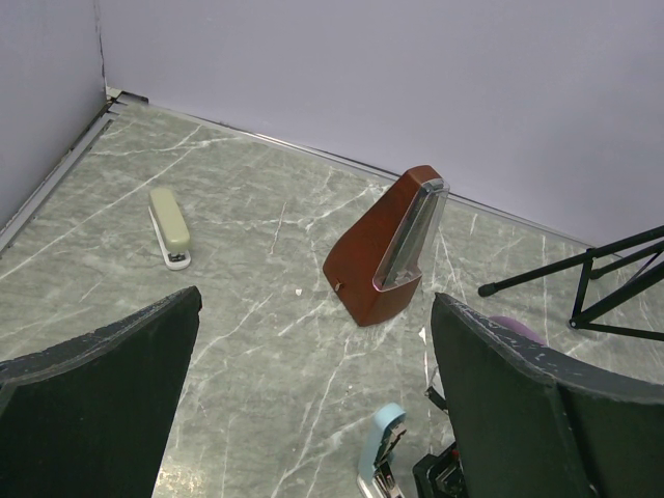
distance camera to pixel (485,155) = 0.707 meters
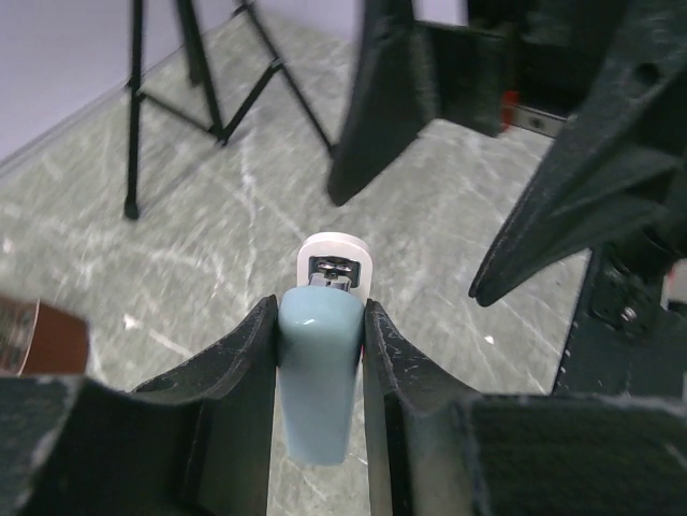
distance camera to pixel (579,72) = 0.164 meters
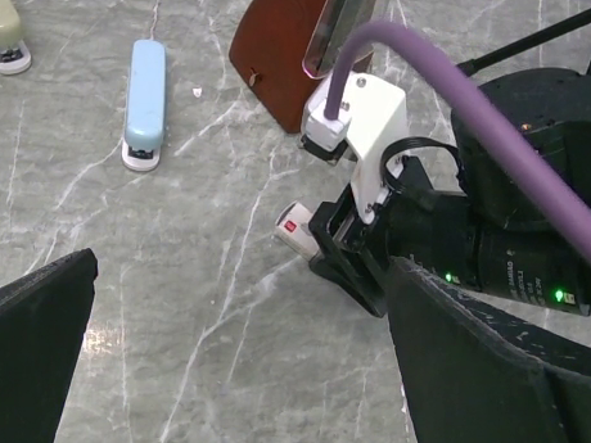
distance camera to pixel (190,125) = 0.430 meters
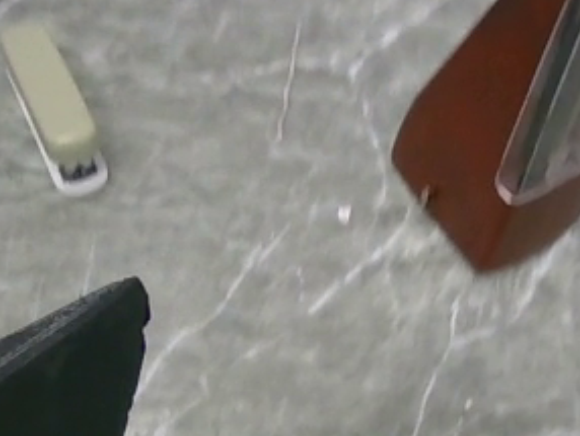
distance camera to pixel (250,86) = 0.530 meters
